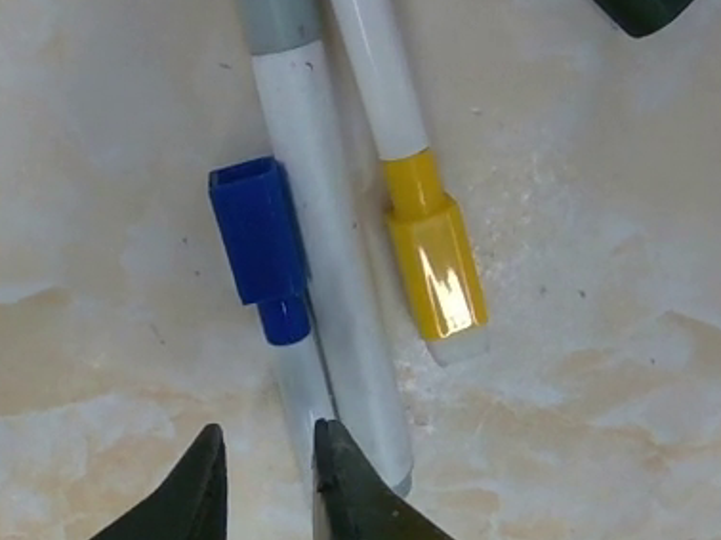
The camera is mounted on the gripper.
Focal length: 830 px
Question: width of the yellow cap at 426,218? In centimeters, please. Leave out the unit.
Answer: 1.3

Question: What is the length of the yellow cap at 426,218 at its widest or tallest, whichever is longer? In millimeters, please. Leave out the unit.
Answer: 34

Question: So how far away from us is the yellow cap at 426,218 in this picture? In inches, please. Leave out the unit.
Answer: 5.7

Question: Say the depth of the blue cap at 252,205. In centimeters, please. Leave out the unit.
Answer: 14.1

